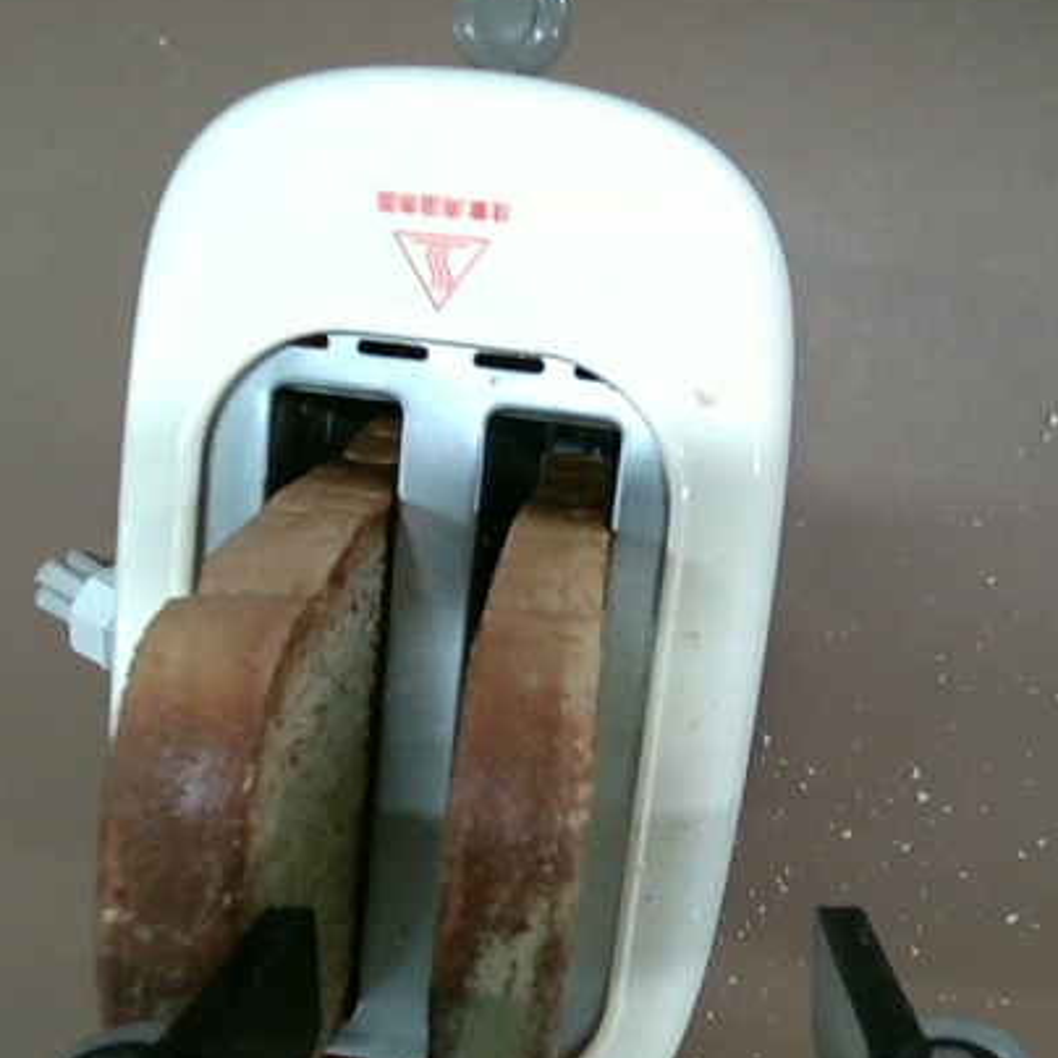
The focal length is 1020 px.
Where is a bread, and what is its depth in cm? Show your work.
Position in the image: (519, 807)
Edges: (450, 808), (585, 826)
Size in the image = √((585 − 450)² + (826 − 808)²) = 136 px
Physical size ≈ 1.8 cm
Distance = focal length × physical size / size in the image = 1020 × 1.8 / 136 = 13.5 cm
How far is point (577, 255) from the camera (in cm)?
18.0
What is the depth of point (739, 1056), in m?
0.381
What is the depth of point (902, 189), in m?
0.328
